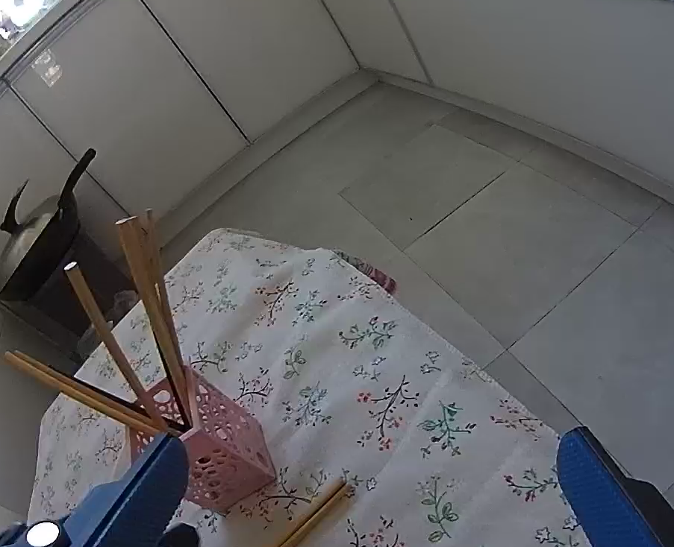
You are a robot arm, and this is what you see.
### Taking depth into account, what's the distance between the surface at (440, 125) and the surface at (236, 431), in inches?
36.5 inches

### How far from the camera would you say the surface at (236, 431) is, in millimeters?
349 millimeters

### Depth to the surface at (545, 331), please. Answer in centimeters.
60.0 centimeters

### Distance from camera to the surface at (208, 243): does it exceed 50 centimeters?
Yep

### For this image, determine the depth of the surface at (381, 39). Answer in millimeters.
1057 millimeters

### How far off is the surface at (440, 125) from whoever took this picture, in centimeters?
106.2 centimeters

